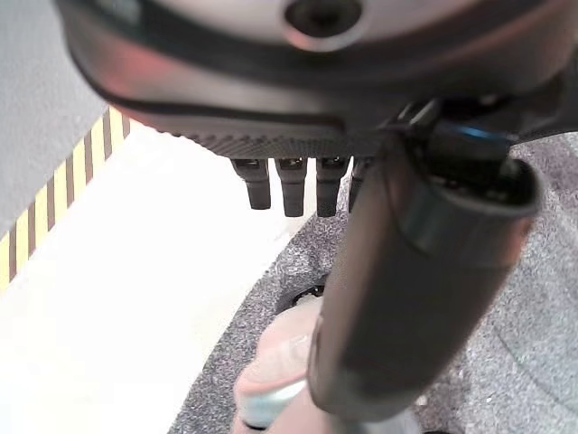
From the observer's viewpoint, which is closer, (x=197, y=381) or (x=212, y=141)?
(x=212, y=141)

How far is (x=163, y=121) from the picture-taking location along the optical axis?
6.0 centimetres

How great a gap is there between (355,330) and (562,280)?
596mm

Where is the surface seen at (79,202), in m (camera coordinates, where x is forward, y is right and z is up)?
(0.560, -0.450, 0.052)

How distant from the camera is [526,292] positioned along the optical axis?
47.6 cm

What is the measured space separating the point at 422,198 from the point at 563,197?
2.102 ft

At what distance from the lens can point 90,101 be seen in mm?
609

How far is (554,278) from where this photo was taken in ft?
1.571

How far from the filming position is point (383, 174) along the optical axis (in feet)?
0.199

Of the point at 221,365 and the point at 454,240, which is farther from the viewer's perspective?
the point at 221,365

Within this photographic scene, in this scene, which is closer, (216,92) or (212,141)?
(216,92)

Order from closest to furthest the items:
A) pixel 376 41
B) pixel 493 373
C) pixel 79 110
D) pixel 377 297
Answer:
1. pixel 376 41
2. pixel 377 297
3. pixel 493 373
4. pixel 79 110

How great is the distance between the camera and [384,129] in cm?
6.1

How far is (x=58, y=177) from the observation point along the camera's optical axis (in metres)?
0.581

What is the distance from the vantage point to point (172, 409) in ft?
1.559

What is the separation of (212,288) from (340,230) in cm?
25.9

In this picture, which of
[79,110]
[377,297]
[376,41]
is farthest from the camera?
[79,110]

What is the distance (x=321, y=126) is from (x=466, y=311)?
54mm

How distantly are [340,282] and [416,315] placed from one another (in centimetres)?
2.1

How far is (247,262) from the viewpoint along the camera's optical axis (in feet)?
1.682

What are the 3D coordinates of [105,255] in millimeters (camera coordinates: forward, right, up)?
(534, -378, -53)

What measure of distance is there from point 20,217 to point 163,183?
31.7 centimetres

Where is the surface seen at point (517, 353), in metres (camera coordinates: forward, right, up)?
(0.461, 0.362, -0.211)
